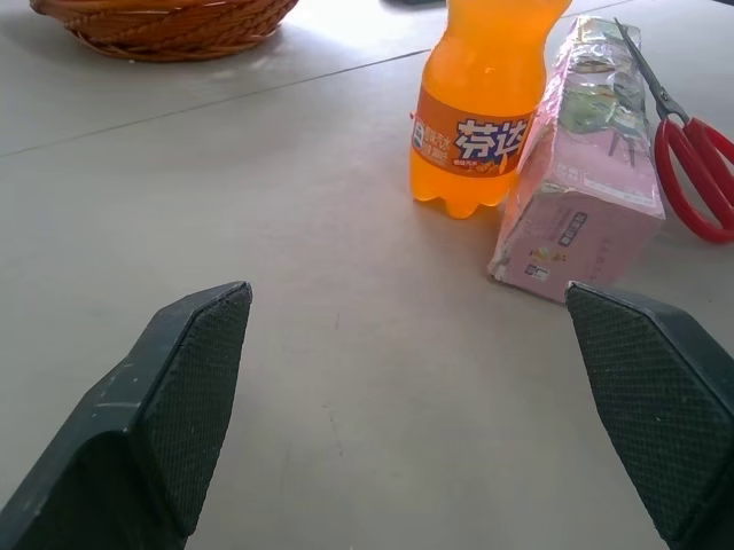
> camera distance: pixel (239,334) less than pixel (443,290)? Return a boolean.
True
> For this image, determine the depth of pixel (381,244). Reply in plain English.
I'd say 8.8 inches.
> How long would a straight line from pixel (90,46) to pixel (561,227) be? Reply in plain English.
I'd say 14.5 inches.
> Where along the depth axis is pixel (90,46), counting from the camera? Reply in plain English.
It's about 13.5 inches away.
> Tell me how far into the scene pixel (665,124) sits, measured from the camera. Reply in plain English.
It's 9.7 inches away.
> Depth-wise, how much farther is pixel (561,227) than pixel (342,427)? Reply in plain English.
Looks like 1.0 inches.
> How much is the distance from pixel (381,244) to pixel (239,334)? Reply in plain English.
Straight line: 5.3 inches.
